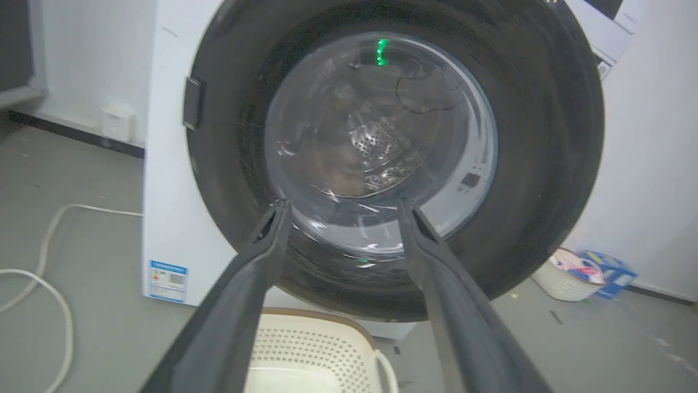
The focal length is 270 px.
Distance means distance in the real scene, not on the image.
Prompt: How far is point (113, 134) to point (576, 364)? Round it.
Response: 179 centimetres

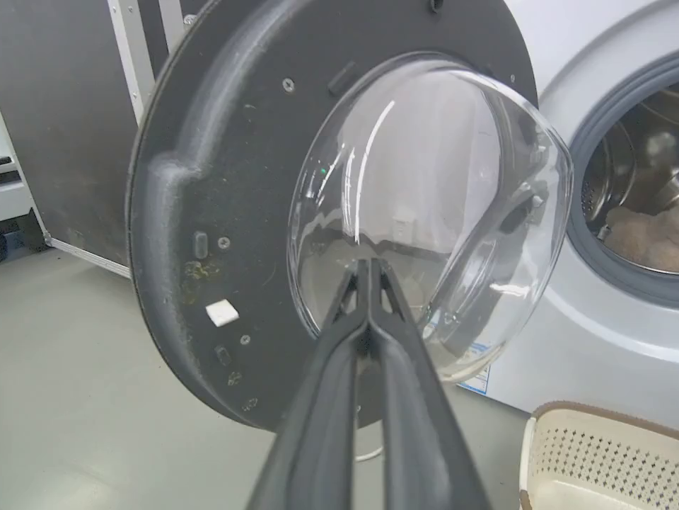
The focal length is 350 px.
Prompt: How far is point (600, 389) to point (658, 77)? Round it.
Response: 47 centimetres

